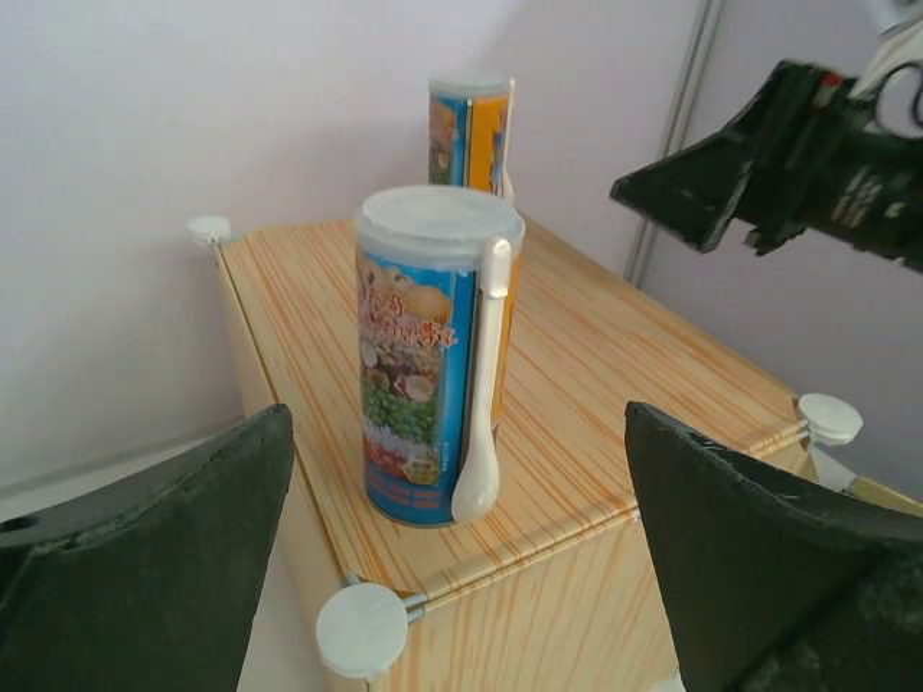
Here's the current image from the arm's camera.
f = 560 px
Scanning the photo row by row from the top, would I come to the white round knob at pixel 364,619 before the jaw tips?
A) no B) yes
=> A)
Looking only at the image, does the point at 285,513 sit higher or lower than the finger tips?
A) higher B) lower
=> B)
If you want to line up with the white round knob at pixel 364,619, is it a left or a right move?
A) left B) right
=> A)
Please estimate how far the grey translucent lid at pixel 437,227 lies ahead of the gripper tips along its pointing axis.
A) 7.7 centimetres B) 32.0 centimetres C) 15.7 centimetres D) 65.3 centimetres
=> A)
